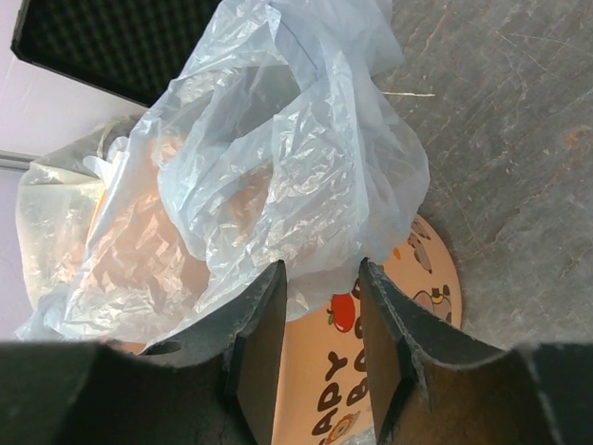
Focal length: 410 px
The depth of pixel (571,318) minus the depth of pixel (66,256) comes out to -38.1cm.
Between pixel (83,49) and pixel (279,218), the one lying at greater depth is pixel (83,49).
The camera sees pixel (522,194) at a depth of 32.8cm.
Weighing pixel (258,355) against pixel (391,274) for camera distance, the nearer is pixel (258,355).
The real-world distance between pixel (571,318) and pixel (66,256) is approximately 68.8cm.
